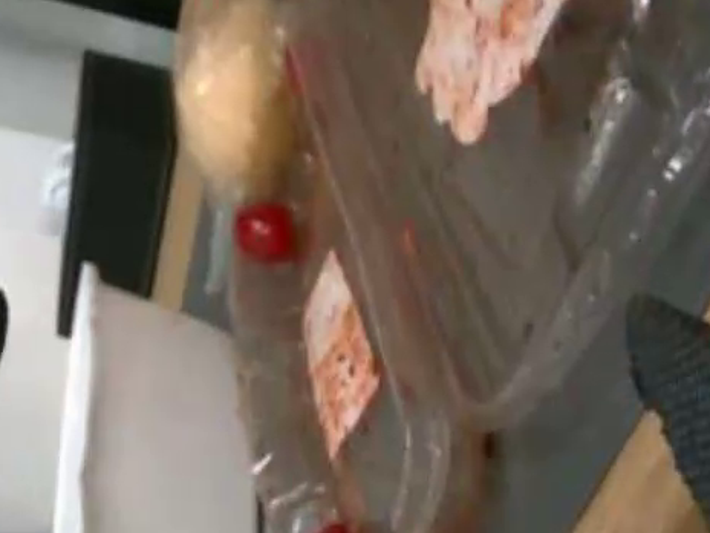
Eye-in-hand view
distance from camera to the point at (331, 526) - 0.254 m
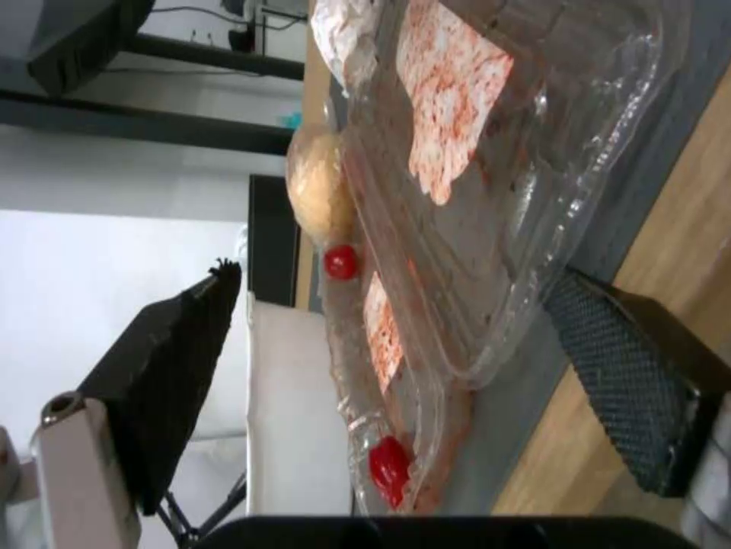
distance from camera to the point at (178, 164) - 0.881 m
